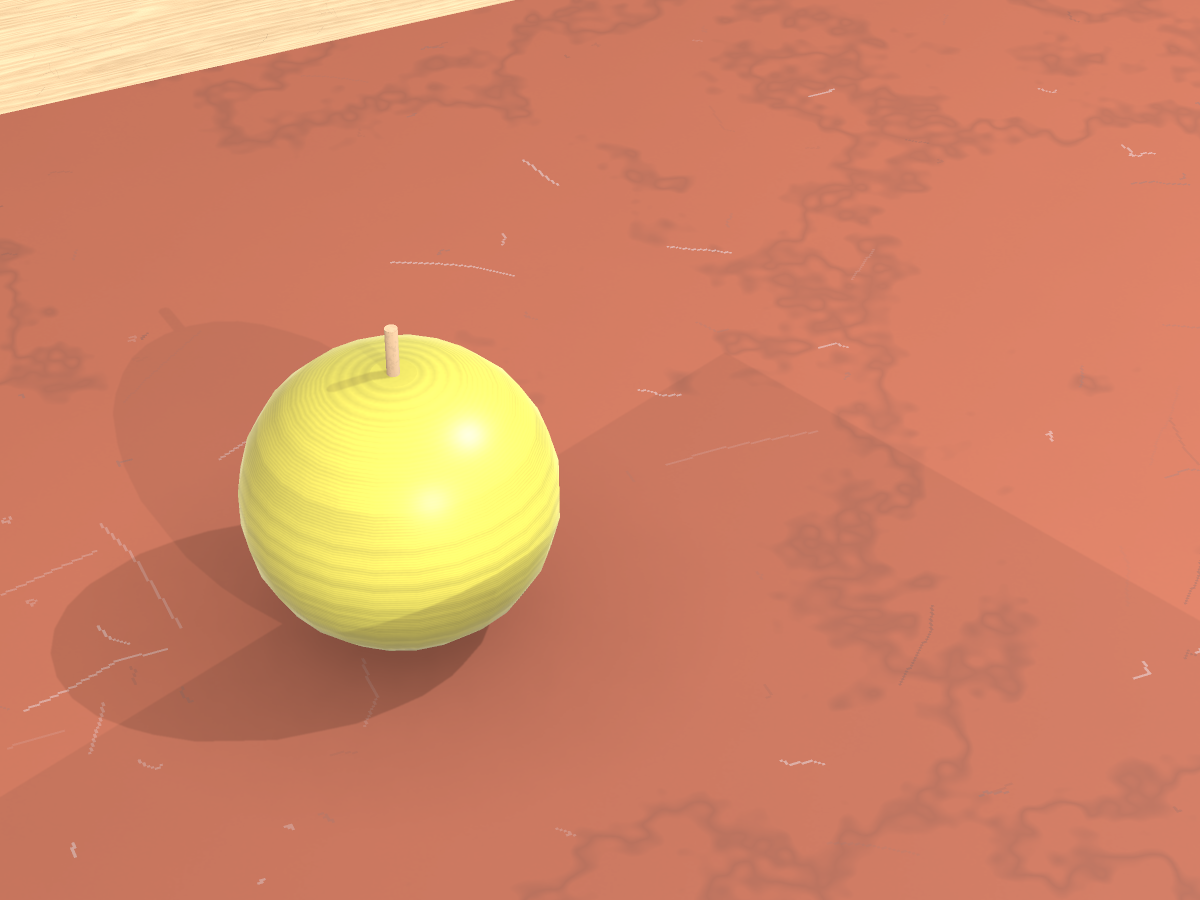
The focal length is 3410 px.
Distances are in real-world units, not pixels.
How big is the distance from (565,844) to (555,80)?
26.0 cm

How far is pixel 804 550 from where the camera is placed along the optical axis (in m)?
0.676

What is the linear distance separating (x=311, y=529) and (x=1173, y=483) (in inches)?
7.22

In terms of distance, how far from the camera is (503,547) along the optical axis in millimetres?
626

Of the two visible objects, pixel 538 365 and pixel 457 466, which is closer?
pixel 457 466

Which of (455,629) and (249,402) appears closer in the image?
(455,629)

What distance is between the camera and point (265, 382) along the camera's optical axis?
72.2 cm

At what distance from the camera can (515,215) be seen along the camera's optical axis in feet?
2.530

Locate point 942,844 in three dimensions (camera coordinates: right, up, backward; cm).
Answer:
(6.1, -7.1, -61.0)

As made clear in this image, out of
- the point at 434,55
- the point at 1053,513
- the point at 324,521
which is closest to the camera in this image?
the point at 324,521

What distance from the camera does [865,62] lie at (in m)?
0.822

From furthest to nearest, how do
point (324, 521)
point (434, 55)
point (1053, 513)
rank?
1. point (434, 55)
2. point (1053, 513)
3. point (324, 521)

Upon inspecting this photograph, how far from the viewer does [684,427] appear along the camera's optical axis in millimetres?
708

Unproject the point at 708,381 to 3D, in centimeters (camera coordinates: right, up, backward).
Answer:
(2.3, 1.4, -72.1)

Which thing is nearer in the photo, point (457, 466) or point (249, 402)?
point (457, 466)

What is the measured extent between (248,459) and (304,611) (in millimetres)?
30

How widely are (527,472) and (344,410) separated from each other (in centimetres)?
3.6

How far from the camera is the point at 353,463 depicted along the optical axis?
618mm

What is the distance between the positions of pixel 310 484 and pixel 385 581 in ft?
0.073

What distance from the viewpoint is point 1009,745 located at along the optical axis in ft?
2.069

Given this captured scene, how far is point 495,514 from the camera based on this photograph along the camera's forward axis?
2.044 feet

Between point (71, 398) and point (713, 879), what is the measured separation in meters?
0.194

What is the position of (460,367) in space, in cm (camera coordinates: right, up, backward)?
(-2.6, 1.5, -63.4)
